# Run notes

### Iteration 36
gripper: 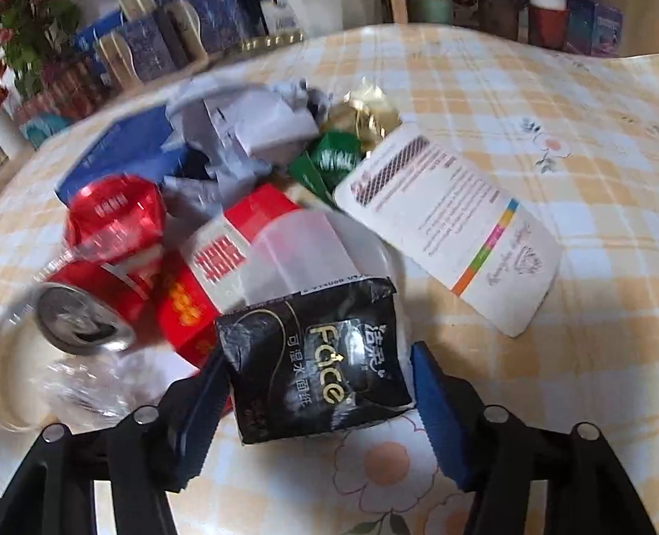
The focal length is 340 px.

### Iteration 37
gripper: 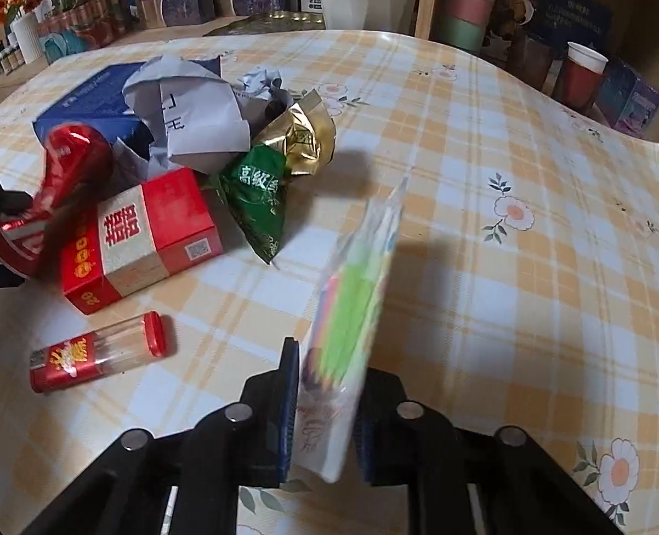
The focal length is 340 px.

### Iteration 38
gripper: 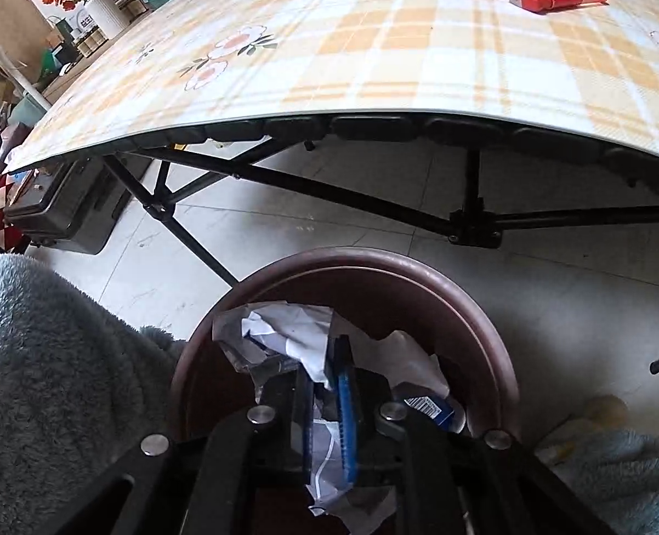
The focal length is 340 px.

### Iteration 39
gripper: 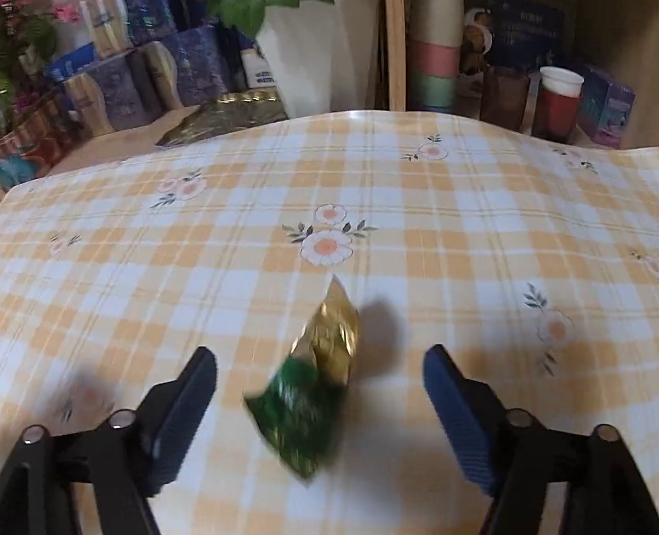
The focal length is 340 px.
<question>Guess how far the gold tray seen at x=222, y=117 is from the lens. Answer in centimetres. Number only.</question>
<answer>52.2</answer>
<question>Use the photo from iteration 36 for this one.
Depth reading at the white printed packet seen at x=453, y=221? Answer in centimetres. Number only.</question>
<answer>14.8</answer>
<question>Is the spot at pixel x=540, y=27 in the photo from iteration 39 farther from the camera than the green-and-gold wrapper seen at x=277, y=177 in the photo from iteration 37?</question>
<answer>Yep</answer>
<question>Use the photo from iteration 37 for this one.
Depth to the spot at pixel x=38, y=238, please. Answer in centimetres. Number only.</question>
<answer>12.1</answer>
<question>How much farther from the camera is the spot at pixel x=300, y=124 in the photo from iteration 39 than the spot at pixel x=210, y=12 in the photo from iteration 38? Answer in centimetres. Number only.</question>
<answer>14.5</answer>
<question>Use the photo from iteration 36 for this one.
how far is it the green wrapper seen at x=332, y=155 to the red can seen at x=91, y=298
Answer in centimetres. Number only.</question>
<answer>13.6</answer>
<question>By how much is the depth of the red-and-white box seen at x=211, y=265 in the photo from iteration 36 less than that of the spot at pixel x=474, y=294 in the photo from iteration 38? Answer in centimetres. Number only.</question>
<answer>40.1</answer>
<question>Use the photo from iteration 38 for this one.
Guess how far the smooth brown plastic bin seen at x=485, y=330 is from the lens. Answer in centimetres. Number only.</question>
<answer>19.9</answer>
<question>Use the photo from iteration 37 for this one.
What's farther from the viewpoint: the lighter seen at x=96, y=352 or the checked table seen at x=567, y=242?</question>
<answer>checked table</answer>
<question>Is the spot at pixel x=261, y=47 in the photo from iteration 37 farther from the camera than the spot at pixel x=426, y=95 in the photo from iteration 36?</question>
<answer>Yep</answer>
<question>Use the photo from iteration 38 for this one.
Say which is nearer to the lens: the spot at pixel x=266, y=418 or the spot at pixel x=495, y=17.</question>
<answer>spot at pixel x=266, y=418</answer>
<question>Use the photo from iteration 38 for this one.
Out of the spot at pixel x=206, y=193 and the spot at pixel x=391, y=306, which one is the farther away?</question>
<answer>spot at pixel x=206, y=193</answer>
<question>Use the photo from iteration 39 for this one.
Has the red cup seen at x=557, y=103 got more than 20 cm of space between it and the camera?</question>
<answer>Yep</answer>
